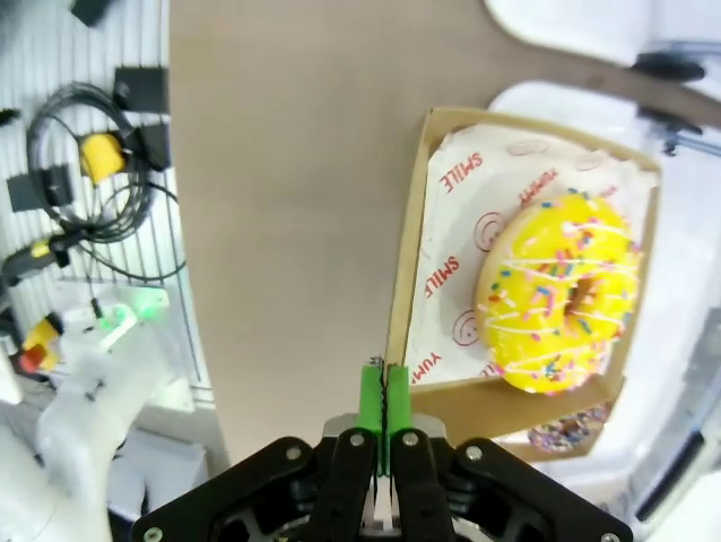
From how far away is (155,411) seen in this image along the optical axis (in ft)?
5.505

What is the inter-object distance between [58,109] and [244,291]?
38.4cm

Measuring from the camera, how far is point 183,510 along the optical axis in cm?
7.8

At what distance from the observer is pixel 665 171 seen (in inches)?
11.44

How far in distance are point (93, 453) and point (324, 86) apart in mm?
467

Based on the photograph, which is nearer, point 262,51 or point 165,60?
point 262,51

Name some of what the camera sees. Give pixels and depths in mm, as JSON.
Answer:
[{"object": "yellow donut", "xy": [558, 291], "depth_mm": 157}]

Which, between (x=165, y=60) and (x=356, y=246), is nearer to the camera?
(x=356, y=246)

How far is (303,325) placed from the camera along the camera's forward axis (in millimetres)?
386

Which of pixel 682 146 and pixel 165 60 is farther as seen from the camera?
pixel 165 60

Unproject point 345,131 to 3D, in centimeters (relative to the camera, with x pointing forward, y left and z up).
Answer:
(30.9, 1.2, 10.9)

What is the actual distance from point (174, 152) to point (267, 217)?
4.06 inches

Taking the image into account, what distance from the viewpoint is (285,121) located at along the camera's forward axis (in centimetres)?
30.8

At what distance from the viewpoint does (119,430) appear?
439 millimetres

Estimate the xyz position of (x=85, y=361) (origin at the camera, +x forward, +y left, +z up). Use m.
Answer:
(0.464, 0.378, -0.122)

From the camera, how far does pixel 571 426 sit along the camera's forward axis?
1.221 ft

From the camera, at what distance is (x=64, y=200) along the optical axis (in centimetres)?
48.3
